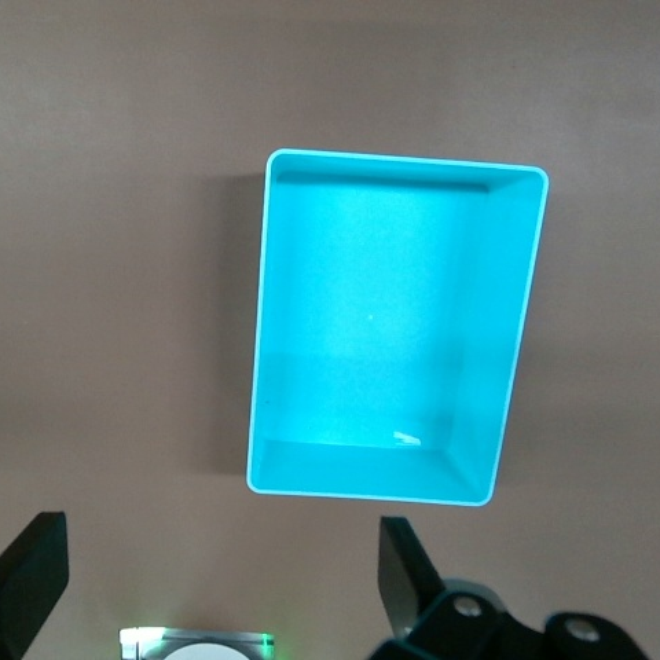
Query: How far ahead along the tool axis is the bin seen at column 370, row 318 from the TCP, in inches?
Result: 16.3 in
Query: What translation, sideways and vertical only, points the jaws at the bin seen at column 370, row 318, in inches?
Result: Right 5.1 in, up 1.0 in
